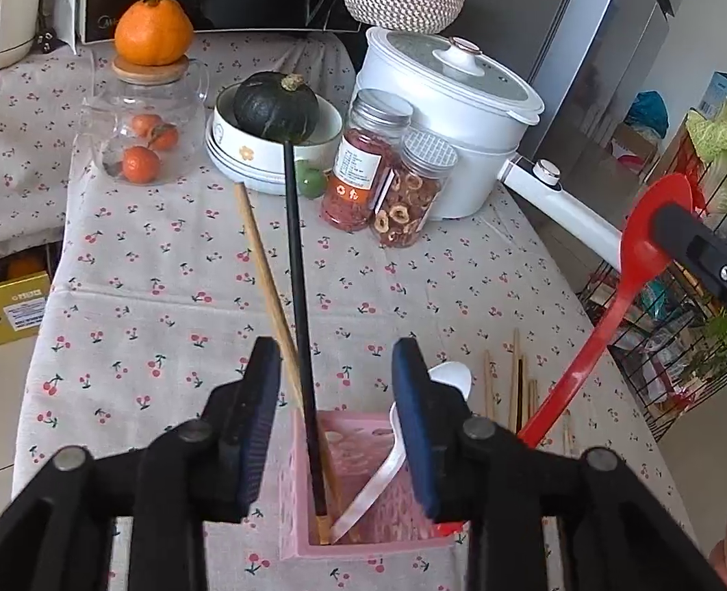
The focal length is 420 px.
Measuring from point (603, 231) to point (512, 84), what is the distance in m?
0.215

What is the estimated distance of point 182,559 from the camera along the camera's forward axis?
0.165 feet

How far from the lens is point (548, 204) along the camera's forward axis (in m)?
0.464

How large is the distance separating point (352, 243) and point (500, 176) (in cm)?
20.4

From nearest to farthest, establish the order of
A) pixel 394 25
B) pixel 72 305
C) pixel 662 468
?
1. pixel 72 305
2. pixel 662 468
3. pixel 394 25

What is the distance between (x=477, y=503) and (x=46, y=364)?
31.6 cm

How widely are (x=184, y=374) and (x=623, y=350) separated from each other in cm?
62.1

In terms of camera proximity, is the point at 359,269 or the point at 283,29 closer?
the point at 359,269

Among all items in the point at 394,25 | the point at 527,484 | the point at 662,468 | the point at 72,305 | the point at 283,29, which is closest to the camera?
the point at 527,484

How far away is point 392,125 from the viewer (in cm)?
36.5

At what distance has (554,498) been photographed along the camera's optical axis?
71 millimetres

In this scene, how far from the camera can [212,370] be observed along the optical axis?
30.5 centimetres

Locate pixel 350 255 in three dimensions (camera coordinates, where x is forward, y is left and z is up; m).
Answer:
(0.435, 0.013, 0.042)

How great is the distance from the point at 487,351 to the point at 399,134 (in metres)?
0.227

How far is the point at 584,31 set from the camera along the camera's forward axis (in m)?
0.501

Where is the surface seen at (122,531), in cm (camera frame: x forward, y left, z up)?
(20.6, 14.8, -15.7)

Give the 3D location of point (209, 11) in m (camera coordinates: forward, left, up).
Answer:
(0.424, 0.195, 0.361)

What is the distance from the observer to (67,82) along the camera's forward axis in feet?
1.261

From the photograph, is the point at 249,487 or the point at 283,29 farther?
the point at 283,29

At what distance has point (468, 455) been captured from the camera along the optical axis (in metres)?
0.080

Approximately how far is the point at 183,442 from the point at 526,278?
49.5 centimetres

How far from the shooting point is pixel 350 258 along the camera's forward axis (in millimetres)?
431

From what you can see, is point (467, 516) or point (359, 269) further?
point (359, 269)
